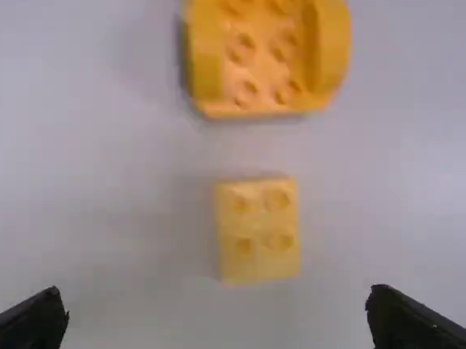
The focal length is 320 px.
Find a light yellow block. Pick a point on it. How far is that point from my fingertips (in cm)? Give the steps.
Where the fingertips would meet: at (217, 303), depth ≈ 9.5 cm
Light yellow block: at (255, 210), depth ≈ 12.8 cm
Forward = object depth - fingertip depth = 12.8 - 9.5 = 3.3 cm
Right of the fingertips ≈ 1.6 cm
Down from the fingertips ≈ -2.6 cm
Distance = sqrt(forward^2 + right^2 + down^2) = sqrt(3.3^2 + 1.6^2 + (-2.6)^2) = 4.5 cm
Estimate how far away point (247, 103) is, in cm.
11.8
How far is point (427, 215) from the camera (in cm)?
15.3
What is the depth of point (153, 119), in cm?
13.8
